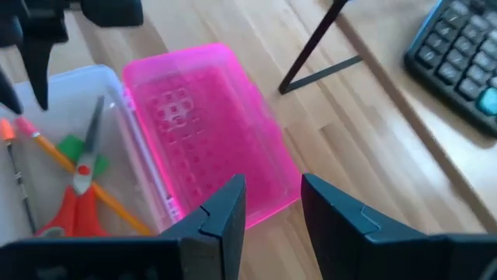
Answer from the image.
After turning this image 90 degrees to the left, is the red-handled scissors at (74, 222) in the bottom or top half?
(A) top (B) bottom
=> (B)
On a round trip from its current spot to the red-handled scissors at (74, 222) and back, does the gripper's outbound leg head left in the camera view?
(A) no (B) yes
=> (B)
